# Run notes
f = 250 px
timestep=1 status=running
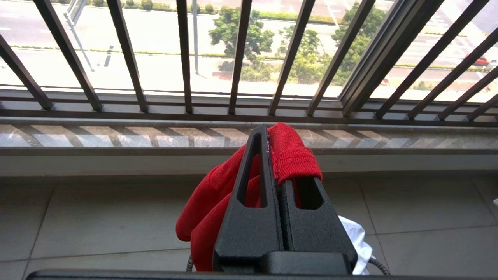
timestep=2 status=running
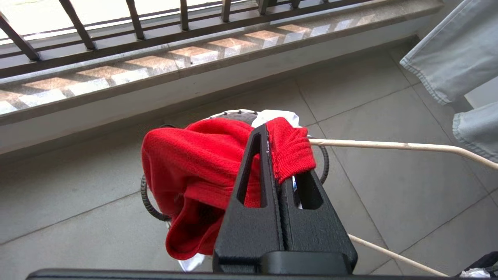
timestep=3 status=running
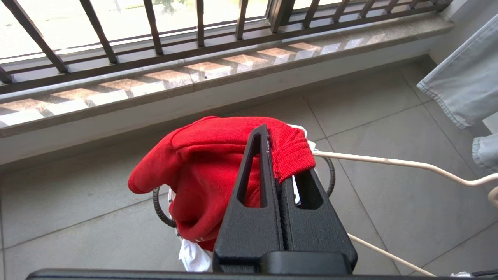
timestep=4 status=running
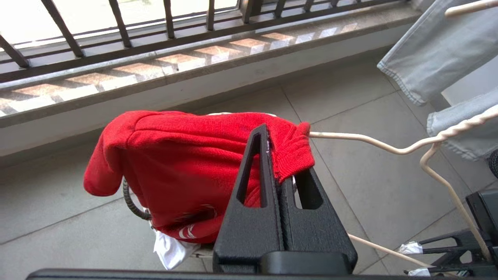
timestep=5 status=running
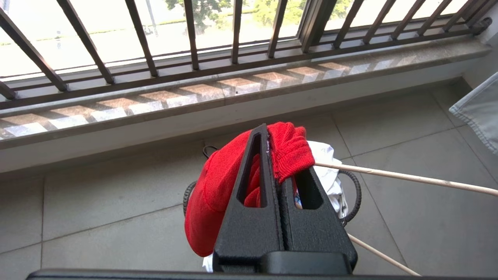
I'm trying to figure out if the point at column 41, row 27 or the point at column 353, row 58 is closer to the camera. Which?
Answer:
the point at column 41, row 27
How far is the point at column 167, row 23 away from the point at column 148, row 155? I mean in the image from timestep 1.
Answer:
approximately 418 mm
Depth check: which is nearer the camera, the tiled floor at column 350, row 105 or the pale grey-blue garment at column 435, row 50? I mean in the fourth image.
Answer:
the pale grey-blue garment
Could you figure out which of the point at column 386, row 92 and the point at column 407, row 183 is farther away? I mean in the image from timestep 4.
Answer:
the point at column 386, row 92
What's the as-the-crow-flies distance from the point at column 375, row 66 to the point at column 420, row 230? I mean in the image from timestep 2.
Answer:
approximately 815 mm
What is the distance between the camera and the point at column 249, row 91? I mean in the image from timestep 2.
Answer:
approximately 1105 mm
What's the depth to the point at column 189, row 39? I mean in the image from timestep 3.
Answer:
approximately 805 mm
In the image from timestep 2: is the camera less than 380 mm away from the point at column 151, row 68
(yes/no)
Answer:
no
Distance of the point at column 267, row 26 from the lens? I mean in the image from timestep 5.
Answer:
approximately 840 mm
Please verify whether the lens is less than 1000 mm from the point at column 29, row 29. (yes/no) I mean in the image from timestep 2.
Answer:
yes
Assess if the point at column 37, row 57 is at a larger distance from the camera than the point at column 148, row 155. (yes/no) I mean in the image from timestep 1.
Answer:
no
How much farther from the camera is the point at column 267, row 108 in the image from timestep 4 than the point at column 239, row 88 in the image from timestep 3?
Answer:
165 mm
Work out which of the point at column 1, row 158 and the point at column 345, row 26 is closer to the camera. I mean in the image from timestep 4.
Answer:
the point at column 1, row 158
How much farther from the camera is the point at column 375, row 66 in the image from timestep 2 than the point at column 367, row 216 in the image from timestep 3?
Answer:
295 mm
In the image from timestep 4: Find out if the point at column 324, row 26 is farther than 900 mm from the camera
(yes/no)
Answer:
yes
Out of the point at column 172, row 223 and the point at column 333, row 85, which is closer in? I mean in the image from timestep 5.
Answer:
the point at column 172, row 223
